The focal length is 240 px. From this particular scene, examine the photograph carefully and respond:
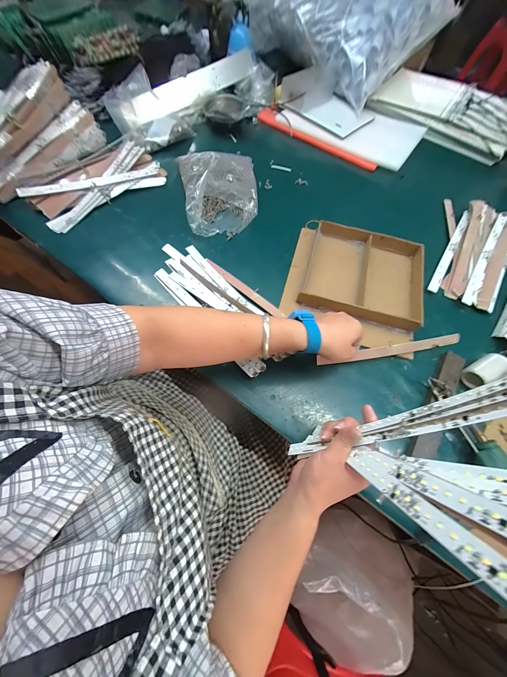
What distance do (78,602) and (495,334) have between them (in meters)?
0.674

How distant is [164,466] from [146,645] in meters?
0.108

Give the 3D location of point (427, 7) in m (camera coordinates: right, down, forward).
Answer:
(0.538, -1.022, 0.746)

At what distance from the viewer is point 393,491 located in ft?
0.695

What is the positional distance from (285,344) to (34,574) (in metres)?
0.279

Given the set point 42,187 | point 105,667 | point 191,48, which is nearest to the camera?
point 105,667

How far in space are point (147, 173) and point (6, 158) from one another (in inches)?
11.31

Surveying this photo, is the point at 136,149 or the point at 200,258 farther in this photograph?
the point at 136,149

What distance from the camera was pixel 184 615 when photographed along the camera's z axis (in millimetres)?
179

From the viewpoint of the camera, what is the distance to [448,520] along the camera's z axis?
169 mm

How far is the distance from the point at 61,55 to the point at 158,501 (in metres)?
1.348

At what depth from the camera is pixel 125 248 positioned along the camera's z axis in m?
0.503

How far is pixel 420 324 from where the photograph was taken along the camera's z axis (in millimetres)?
421

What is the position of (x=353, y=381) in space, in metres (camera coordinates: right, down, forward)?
(0.171, 0.073, 0.404)

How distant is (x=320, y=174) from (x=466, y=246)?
394 millimetres

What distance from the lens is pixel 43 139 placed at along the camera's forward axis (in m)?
0.543

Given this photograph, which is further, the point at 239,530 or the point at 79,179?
the point at 79,179

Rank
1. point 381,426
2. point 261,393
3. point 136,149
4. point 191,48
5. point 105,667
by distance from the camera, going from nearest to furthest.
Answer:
point 105,667, point 381,426, point 261,393, point 136,149, point 191,48

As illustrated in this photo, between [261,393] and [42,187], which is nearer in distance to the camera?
[261,393]

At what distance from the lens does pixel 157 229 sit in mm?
538

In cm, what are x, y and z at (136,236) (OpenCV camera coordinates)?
(-25.5, -22.2, 52.2)

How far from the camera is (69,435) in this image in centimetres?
17.9

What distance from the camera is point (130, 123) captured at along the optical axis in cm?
67.0
